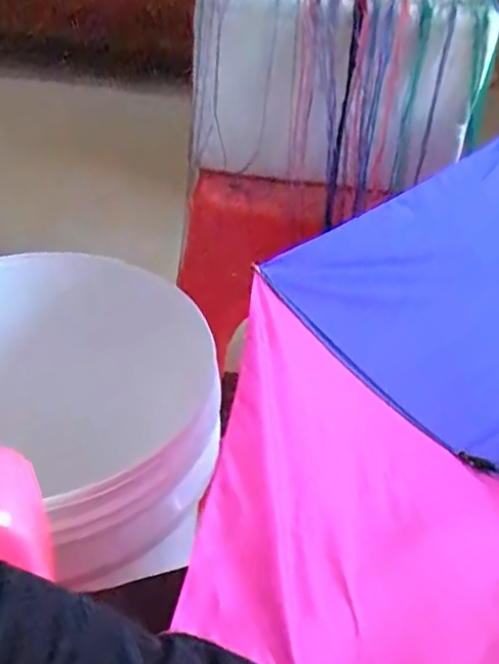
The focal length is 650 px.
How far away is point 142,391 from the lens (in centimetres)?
78.7

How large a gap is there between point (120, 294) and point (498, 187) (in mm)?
394

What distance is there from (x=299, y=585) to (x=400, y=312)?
0.211 m

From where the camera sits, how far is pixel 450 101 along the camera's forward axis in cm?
59.2

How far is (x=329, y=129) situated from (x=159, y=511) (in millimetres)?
364

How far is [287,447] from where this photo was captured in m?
0.401

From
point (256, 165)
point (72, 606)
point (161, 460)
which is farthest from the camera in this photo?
point (256, 165)

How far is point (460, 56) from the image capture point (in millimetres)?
574

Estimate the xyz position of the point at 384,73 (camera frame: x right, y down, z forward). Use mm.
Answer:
(119, -227, 569)

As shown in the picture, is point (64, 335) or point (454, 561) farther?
point (64, 335)

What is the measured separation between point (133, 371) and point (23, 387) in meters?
0.126

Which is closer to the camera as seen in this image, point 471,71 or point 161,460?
point 161,460

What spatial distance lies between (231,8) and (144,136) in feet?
2.837

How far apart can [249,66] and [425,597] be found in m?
0.450

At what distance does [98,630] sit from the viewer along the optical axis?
0.984 ft

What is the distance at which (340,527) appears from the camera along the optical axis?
0.399m

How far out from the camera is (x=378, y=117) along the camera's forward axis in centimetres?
58.2

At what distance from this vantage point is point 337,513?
15.86 inches

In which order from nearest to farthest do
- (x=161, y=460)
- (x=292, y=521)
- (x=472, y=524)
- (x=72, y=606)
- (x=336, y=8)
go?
(x=72, y=606)
(x=292, y=521)
(x=472, y=524)
(x=161, y=460)
(x=336, y=8)

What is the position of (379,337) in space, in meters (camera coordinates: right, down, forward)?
(0.096, 0.004, 0.484)

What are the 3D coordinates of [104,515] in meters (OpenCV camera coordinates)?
(-0.104, 0.132, 0.466)

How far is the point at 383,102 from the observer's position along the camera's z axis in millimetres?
579

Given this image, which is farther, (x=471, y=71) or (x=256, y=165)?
(x=256, y=165)
